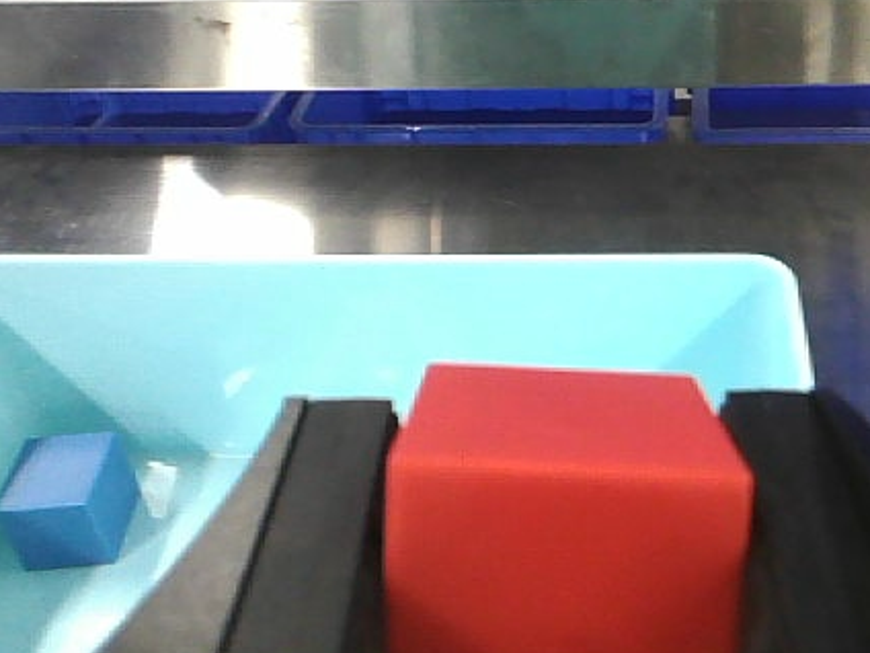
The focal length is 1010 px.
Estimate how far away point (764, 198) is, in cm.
56.7
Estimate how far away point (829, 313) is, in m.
0.487
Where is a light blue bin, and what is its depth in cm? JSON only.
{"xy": [762, 302], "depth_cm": 36.2}
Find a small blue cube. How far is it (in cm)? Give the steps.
Pixel: (68, 500)
Endpoints: (61, 437), (73, 566)
Apparent size = sqrt((73 - 61)^2 + (566 - 437)^2) = 130 px
Real size ≈ 4.8 cm
Depth = focal length * real size / apparent size = 1010 * 4.8 / 130 = 37.3 cm
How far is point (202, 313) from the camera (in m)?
0.388
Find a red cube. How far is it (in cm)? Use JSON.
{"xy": [565, 518], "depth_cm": 9.3}
